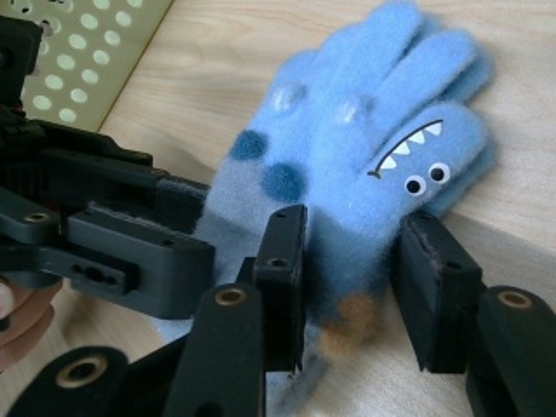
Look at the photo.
Question: For this photo, is the spot at <313, 231> or the spot at <89, 306> closer to the camera?
Answer: the spot at <313, 231>

Question: farther from camera: the spot at <205, 238> or the spot at <503, 115>?
Answer: the spot at <205, 238>

Question: How far apart, point to point, are the spot at <89, 306> and the spot at <504, 165>?
Answer: 20.9 centimetres

